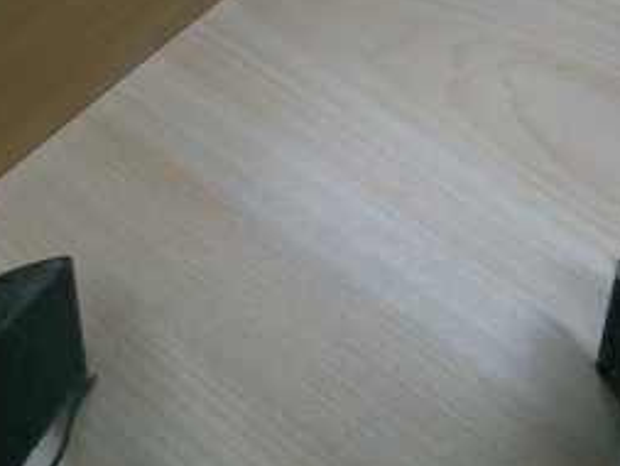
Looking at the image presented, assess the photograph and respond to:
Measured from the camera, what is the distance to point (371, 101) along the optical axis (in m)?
0.125

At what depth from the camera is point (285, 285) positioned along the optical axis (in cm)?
10.3

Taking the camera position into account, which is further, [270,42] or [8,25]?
[270,42]

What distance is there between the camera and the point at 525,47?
13.5cm

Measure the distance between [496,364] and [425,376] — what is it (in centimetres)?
1.3

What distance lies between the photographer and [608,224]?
111mm

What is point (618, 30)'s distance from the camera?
5.47 inches

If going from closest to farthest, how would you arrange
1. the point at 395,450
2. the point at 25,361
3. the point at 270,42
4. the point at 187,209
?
1. the point at 25,361
2. the point at 395,450
3. the point at 187,209
4. the point at 270,42

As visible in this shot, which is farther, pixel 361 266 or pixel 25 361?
pixel 361 266

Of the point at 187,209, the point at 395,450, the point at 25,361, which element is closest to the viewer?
the point at 25,361

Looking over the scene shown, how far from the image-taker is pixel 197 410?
0.091 metres

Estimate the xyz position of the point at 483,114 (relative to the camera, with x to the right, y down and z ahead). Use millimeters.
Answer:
(40, -27, 124)

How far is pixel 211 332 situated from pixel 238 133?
0.151ft

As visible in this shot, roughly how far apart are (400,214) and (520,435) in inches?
1.82

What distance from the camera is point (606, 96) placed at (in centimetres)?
12.8

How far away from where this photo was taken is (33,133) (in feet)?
0.371

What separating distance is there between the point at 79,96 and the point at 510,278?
0.329 ft

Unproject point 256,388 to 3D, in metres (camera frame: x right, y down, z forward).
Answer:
(-0.010, 0.028, 0.093)

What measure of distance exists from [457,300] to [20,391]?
7.5 centimetres

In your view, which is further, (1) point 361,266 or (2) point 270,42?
(2) point 270,42

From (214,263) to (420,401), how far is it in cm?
4.6

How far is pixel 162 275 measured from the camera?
4.05 inches

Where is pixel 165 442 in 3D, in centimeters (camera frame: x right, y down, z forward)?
(-2.4, 3.5, 8.8)
